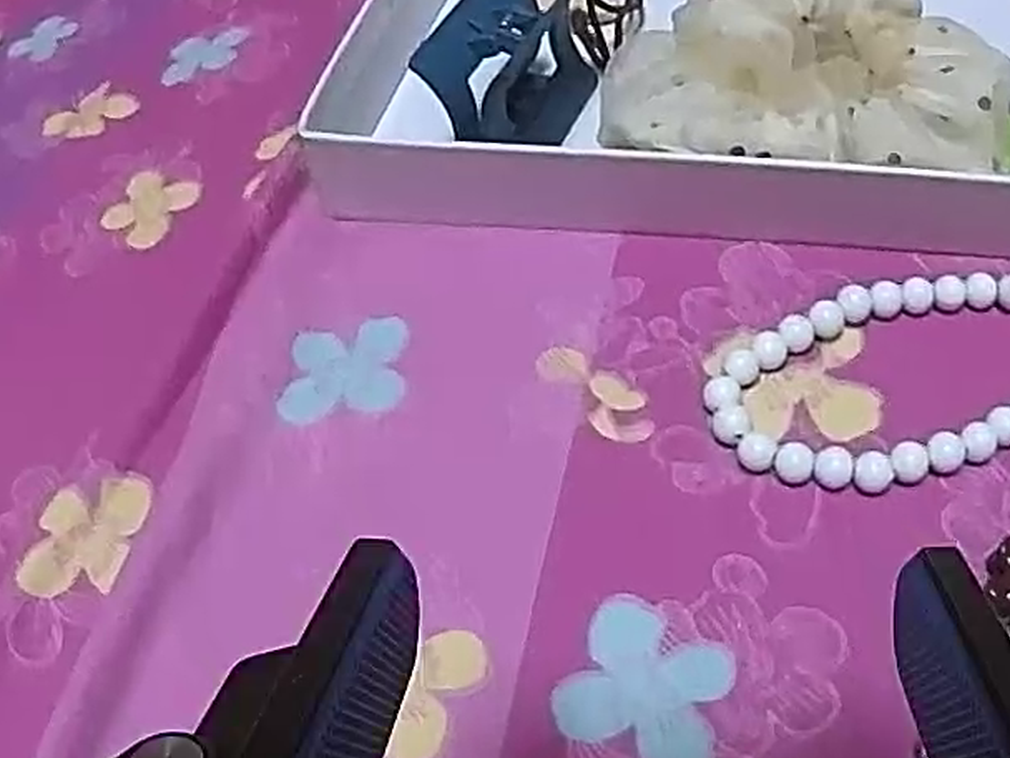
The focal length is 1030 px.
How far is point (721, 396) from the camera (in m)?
0.25
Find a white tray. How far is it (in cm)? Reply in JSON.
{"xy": [833, 211], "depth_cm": 27.8}
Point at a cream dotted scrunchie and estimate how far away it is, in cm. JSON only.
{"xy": [816, 62], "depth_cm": 30.5}
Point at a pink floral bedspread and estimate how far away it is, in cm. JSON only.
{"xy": [2, 569], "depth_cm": 22.6}
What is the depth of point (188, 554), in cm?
22.9
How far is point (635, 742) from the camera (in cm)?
19.8
